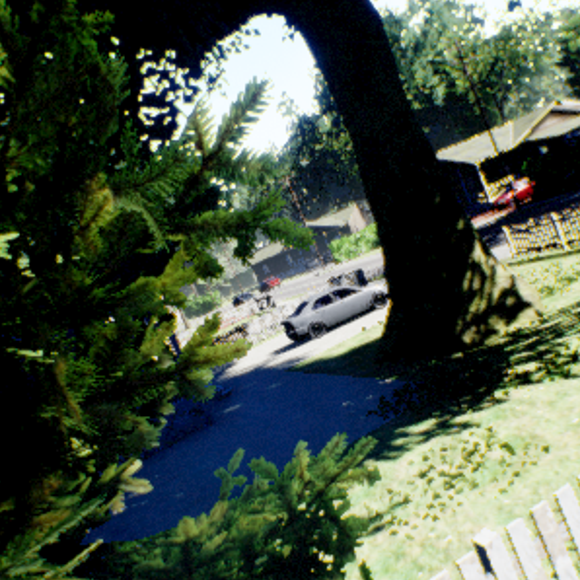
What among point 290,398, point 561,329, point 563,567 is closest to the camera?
point 563,567

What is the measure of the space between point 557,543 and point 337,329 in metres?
21.7

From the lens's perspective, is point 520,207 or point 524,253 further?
point 520,207

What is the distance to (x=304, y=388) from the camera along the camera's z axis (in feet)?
58.0

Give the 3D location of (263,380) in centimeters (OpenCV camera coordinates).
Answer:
(-92, 323, 2161)

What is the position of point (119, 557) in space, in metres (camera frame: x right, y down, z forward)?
(-1.15, 1.82, 4.12)

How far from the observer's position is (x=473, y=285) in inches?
577

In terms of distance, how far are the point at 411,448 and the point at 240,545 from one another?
25.6ft

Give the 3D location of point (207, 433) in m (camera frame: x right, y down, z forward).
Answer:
(-2.33, 4.07, 17.32)

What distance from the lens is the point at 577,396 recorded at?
935 centimetres

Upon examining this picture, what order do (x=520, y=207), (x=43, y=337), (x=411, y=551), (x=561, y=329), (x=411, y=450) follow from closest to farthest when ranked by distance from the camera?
(x=43, y=337) < (x=411, y=551) < (x=411, y=450) < (x=561, y=329) < (x=520, y=207)

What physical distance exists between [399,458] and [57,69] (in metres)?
8.90

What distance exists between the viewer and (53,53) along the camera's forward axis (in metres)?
1.99

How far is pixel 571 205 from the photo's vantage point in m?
33.9

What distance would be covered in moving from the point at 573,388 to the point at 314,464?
848cm

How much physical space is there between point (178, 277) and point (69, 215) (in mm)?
1124

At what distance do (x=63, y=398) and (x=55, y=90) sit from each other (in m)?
1.13

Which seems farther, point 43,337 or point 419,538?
point 419,538

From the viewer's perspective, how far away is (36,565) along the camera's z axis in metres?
2.16

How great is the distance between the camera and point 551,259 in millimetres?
21017

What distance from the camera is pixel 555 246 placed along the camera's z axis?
22113 millimetres

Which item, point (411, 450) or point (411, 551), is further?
point (411, 450)

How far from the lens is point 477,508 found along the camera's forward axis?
734 cm
